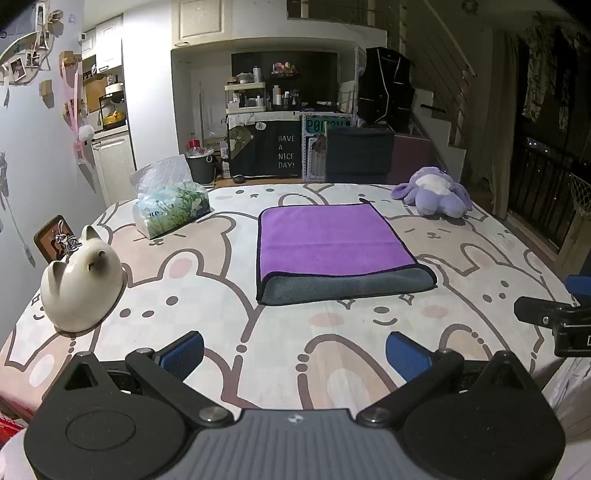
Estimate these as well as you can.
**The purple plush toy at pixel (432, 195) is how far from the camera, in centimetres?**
62.8 centimetres

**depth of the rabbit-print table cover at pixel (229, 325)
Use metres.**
0.370 metres

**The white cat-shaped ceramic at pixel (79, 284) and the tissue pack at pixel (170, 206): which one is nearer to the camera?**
the white cat-shaped ceramic

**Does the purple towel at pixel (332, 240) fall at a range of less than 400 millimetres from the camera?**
no

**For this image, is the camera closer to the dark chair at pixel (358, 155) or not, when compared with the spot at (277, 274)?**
no

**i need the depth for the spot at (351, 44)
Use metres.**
1.627 metres

